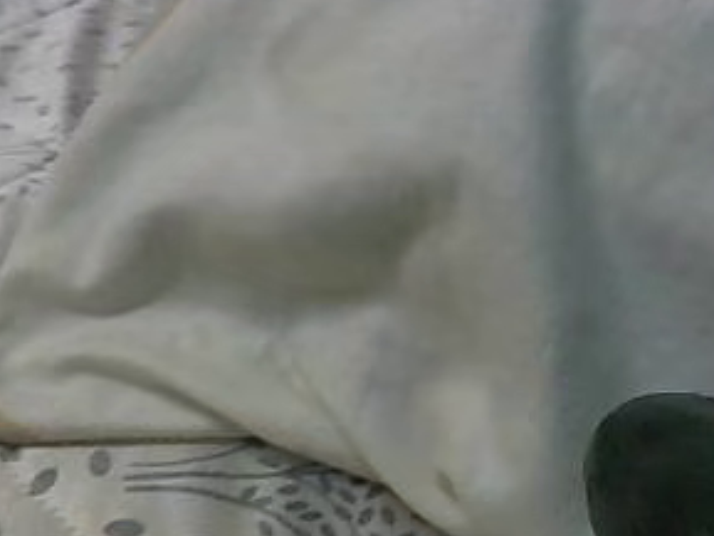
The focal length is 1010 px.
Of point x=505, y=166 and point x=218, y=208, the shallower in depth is point x=505, y=166.
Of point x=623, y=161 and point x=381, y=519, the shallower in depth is point x=623, y=161.
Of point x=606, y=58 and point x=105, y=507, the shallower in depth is point x=606, y=58.
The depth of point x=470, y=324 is 192 mm.
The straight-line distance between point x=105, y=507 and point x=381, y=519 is 61 mm.
